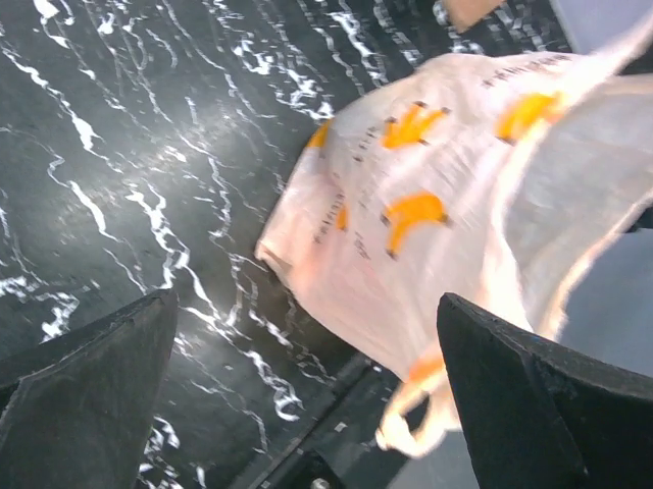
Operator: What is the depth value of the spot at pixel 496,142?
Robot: 24.8 centimetres
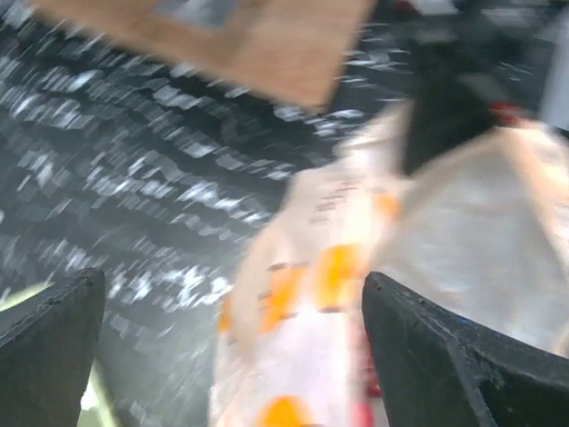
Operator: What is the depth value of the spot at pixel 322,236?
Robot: 35.2 centimetres
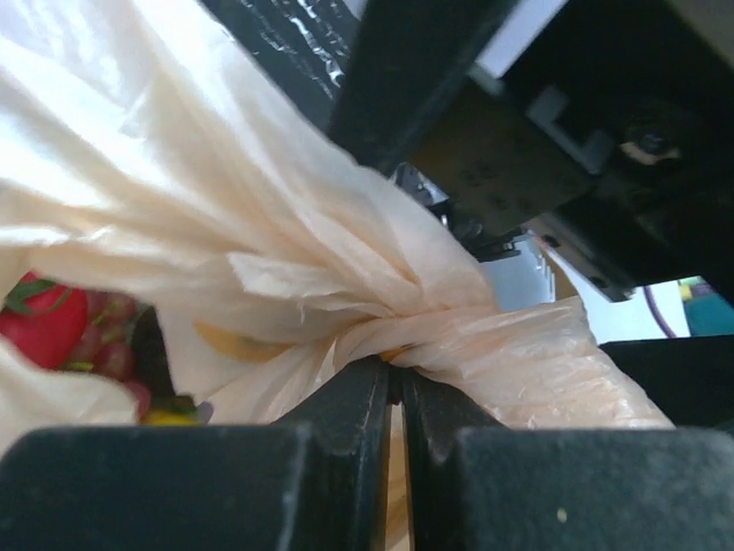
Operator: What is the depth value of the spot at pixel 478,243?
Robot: 48.2 centimetres
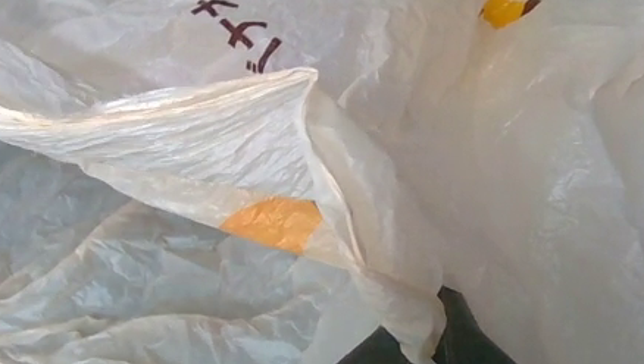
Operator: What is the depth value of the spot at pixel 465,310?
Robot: 11.8 centimetres
